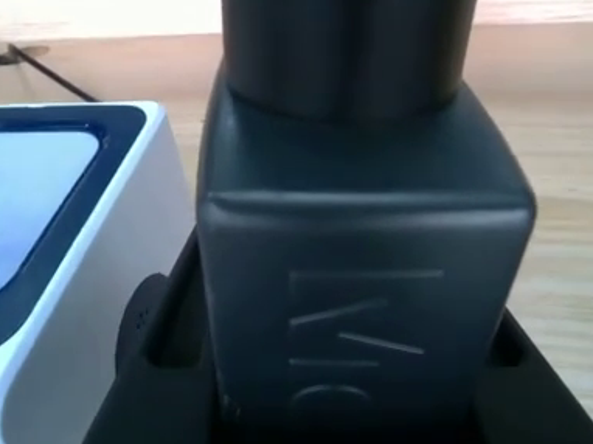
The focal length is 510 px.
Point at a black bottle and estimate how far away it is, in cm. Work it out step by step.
Position in the image: (367, 197)
Opposite edges: (197, 194), (533, 194)
Size in pixels = 533 - 197 = 336 px
Real size ≈ 3.7 cm
Depth = focal length × real size / size in pixels = 510 × 3.7 / 336 = 5.6 cm
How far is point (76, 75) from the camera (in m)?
0.398
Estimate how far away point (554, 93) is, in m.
0.284
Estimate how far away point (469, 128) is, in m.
0.064
